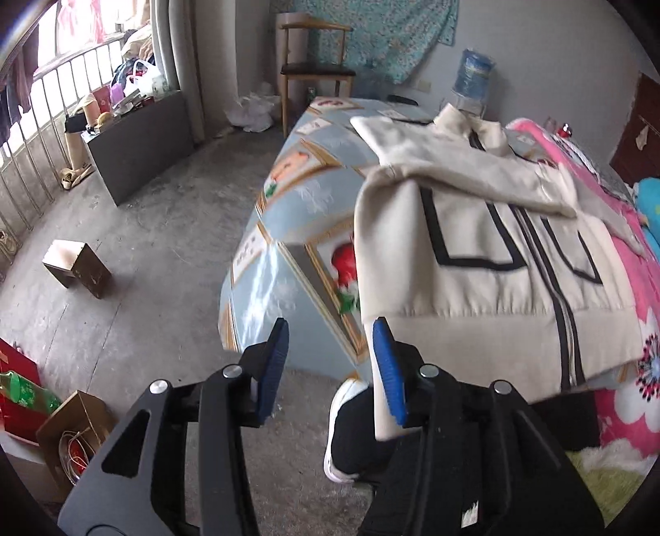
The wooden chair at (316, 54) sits 1.45 meters from the camera.
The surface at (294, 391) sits 0.58 meters from the camera.
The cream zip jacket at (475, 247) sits 0.24 meters from the camera.
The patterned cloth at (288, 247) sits 0.24 meters from the camera.
